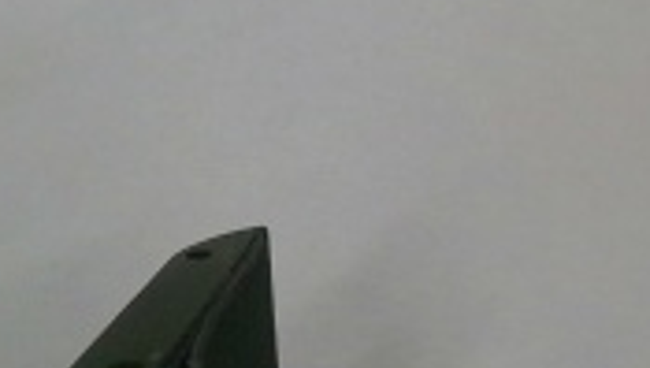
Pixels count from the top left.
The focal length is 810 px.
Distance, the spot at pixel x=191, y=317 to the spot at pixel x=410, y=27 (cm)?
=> 14.2 cm.
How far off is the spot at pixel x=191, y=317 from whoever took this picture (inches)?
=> 3.2 in.
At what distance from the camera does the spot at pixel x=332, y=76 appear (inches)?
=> 7.6 in.
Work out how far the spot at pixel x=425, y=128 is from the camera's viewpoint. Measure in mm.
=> 191 mm.
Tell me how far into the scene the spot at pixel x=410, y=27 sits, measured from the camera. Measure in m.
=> 0.208 m.
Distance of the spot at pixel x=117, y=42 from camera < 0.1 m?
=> Nope.
